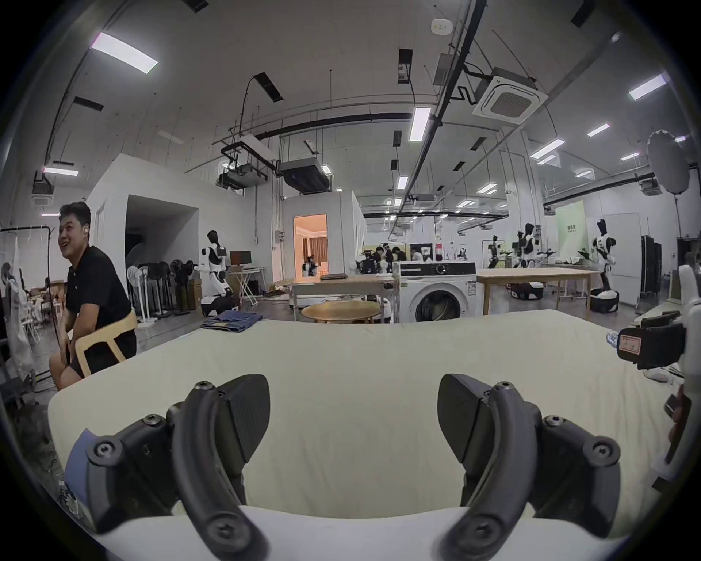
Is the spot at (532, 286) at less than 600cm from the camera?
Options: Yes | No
Yes
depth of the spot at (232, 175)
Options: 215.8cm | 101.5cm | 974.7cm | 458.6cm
458.6cm
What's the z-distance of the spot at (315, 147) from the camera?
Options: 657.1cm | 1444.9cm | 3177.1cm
657.1cm
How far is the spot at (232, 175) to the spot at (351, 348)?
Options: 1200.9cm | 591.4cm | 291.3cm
591.4cm
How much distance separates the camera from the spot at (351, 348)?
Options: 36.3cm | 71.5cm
71.5cm
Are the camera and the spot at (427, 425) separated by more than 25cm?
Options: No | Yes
Yes
